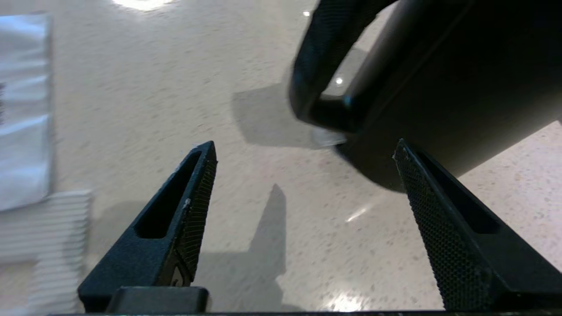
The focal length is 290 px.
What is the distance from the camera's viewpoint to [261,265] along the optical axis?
8.71 inches

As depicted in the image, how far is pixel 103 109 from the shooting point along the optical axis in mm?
258

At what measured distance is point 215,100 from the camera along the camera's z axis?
10.80 inches

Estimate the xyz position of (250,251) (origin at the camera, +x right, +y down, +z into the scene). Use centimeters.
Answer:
(-2.4, 7.3, 22.5)

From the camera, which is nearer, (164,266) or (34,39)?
(164,266)

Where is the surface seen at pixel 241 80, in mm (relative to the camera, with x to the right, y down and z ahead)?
(-39, -81, 285)

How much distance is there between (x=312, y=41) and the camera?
142mm

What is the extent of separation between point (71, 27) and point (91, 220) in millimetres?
206

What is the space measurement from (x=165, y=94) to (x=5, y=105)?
5.33 inches

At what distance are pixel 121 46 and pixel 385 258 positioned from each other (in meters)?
0.325

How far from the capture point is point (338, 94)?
284mm

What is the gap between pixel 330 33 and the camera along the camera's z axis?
12.9 centimetres

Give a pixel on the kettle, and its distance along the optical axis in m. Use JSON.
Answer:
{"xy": [439, 88], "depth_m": 0.152}

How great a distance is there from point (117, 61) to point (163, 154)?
0.378 feet

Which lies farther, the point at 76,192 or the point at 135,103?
the point at 135,103

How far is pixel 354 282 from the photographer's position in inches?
8.78

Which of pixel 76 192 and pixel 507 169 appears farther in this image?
pixel 507 169

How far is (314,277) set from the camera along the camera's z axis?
0.222 meters
